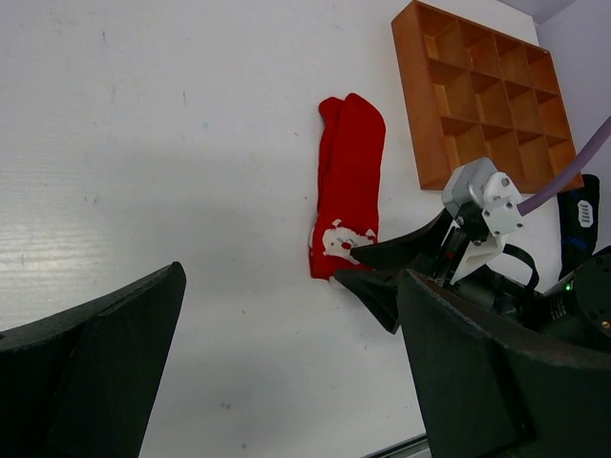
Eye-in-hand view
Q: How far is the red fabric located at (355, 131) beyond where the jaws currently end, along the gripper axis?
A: About 11.7 inches
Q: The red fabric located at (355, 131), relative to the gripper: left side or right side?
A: Right
